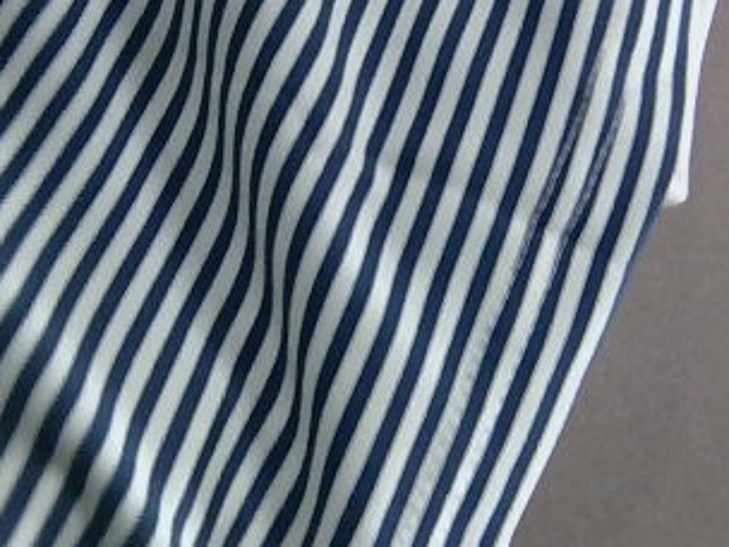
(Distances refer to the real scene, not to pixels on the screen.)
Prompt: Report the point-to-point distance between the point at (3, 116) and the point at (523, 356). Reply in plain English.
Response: I'd say 9.7 cm.

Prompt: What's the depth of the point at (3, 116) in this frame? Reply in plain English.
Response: Depth: 18.1 cm.

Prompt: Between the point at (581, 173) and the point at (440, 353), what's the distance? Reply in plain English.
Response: It comes to 4.3 cm.

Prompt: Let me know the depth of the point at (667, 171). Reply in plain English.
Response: I'd say 20.6 cm.

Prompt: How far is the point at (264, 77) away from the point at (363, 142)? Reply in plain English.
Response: Estimated: 2.1 cm.

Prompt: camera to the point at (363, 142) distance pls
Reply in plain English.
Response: About 19.4 cm from the camera.

